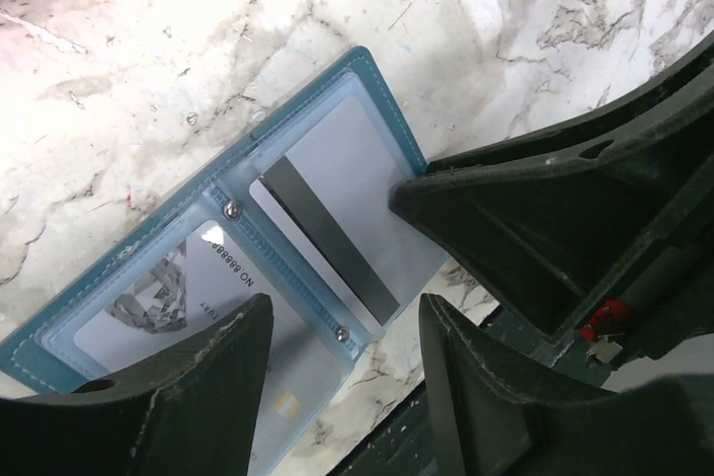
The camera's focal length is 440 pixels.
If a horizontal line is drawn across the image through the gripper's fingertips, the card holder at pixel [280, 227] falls above it.
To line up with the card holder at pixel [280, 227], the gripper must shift left.
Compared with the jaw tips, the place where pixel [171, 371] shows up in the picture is lower.
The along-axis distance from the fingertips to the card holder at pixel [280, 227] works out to 1.3 in.
